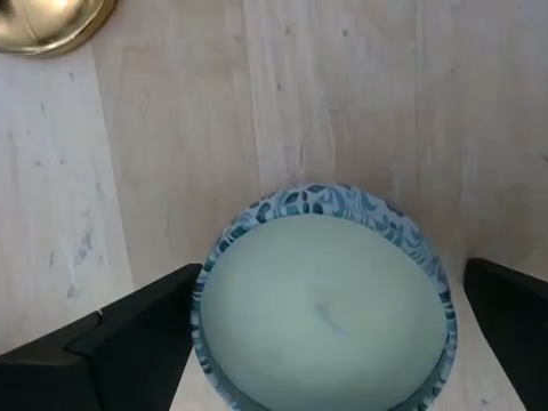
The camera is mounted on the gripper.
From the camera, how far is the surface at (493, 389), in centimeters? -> 11.2 cm
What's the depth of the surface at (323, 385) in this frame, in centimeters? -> 9.1 cm
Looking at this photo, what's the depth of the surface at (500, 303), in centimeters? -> 8.7 cm
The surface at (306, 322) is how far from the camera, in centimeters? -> 8.9 cm
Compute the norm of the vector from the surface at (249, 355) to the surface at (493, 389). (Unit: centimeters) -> 8.2 cm
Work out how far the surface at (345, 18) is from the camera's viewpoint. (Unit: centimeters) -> 9.9 cm
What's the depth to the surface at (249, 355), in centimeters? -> 9.3 cm
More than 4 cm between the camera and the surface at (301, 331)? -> yes
